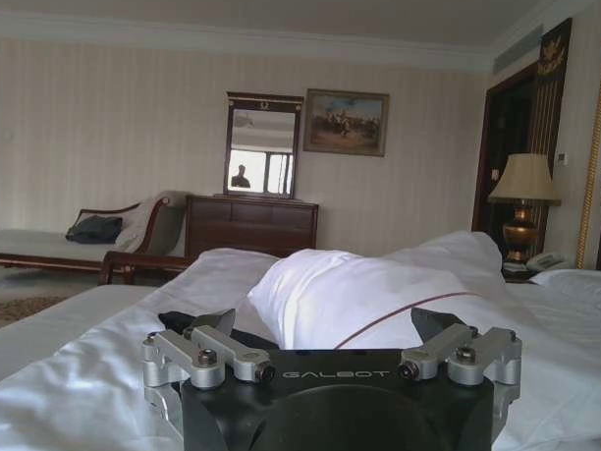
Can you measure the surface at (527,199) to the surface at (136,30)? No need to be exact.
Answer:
About 3.7 m
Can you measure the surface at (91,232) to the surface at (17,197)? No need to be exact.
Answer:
About 1.2 m
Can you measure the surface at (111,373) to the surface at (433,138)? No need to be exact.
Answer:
About 3.7 m
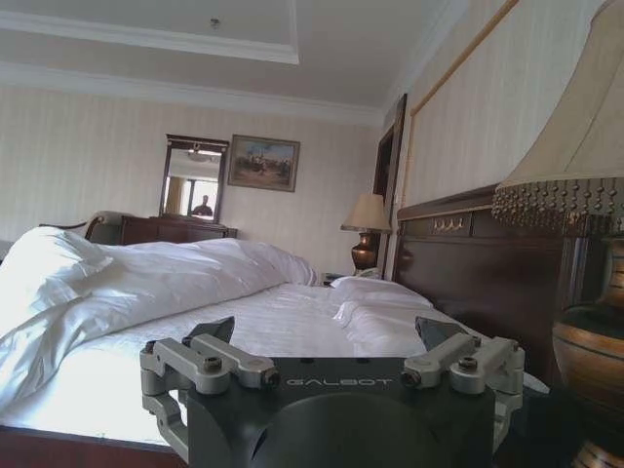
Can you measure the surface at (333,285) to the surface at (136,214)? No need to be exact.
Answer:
About 3.0 m
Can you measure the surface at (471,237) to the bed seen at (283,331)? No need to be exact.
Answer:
About 0.8 m
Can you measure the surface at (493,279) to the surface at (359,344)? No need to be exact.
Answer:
About 0.5 m
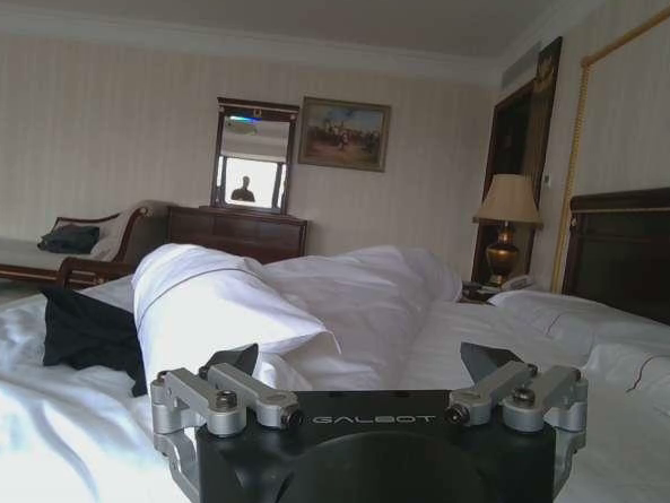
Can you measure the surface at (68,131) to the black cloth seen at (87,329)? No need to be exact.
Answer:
About 3.9 m
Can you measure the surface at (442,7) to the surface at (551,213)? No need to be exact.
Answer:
About 1.6 m
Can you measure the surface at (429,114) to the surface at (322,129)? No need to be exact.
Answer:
About 1.0 m
